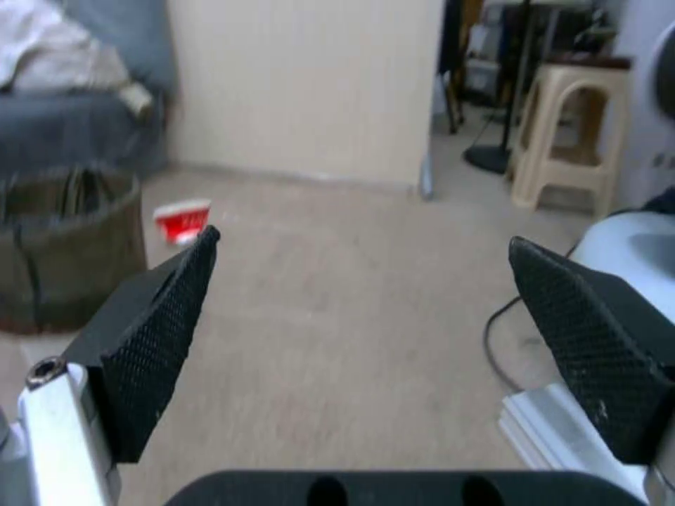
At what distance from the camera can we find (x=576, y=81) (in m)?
1.24

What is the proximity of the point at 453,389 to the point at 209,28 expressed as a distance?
142.8cm

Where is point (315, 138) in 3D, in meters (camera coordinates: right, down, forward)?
(-0.104, -0.390, 1.544)

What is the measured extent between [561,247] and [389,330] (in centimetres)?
76.4

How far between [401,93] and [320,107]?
34.9cm

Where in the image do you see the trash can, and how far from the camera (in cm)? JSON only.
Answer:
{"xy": [67, 247], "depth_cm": 51.8}

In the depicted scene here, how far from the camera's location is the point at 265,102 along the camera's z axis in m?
1.52

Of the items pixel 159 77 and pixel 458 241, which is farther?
pixel 159 77

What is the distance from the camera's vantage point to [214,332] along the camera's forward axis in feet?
2.50

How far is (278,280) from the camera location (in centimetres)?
93.4

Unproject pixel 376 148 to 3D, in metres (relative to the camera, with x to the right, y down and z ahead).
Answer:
(0.169, -0.351, 1.529)

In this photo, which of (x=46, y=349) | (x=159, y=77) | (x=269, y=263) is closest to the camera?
(x=46, y=349)

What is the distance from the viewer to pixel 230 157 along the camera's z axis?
63.49 inches

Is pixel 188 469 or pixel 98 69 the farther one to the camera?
pixel 98 69

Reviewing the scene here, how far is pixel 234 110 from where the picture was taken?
1543 mm

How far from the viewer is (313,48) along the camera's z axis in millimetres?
1427

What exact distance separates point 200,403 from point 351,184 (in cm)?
107.2

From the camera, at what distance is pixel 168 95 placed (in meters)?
1.53
